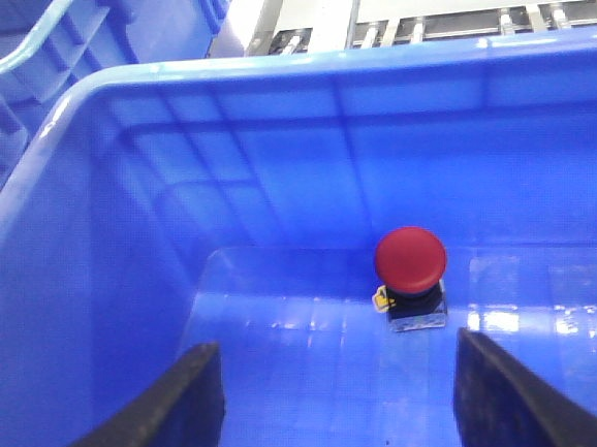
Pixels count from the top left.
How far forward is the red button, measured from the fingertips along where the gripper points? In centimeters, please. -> 14.1 centimetres
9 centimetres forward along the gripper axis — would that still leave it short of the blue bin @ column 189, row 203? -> yes
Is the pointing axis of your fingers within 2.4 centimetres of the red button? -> no
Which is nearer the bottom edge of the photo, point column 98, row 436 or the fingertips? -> point column 98, row 436
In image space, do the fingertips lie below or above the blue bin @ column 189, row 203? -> below
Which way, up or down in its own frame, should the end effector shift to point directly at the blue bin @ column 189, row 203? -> down
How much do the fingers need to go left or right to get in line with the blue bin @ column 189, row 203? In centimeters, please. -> 9.3 centimetres left
